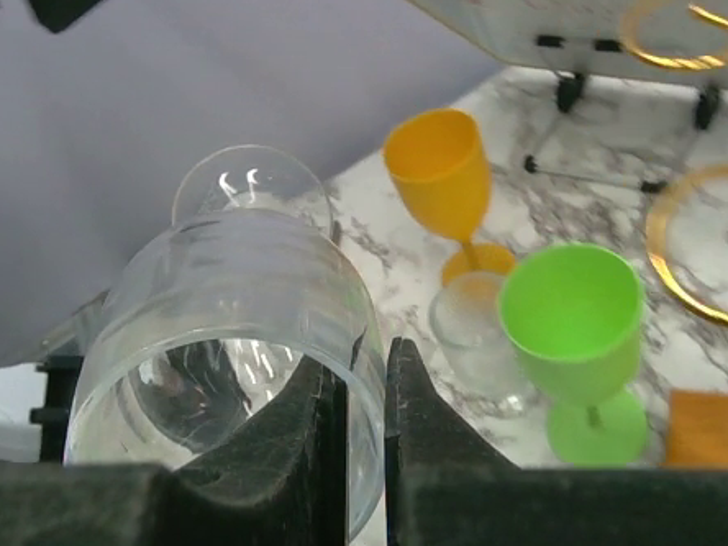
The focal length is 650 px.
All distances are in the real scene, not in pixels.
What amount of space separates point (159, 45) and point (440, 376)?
0.444m

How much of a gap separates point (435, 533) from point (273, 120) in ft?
2.556

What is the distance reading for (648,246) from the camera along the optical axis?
22.21 inches

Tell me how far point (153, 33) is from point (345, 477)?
0.654 m

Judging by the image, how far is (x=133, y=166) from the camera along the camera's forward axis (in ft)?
2.412

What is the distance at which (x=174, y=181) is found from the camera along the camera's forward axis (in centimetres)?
76.7

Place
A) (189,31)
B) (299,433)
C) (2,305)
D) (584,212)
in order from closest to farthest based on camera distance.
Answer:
(299,433)
(584,212)
(189,31)
(2,305)

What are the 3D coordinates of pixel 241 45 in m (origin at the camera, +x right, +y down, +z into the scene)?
(-0.134, -0.250, 0.709)

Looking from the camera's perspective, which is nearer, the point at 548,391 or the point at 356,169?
the point at 548,391

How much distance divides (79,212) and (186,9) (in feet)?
0.842

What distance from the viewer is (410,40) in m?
0.797

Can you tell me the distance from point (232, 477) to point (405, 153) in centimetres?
48.6

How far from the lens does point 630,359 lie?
1.170 ft

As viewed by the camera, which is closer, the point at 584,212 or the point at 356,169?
the point at 584,212

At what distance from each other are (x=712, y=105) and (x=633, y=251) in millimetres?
187

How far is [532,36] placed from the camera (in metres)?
0.622

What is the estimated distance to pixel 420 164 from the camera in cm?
55.0

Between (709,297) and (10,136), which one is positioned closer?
(709,297)

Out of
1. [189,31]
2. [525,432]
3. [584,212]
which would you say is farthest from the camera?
[189,31]

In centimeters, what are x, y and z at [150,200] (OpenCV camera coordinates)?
(-25.1, -8.5, 76.7)

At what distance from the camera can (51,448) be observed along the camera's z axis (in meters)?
0.493

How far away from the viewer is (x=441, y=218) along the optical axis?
518 mm

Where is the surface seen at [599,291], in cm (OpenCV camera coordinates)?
(14.7, 1.1, 39.5)
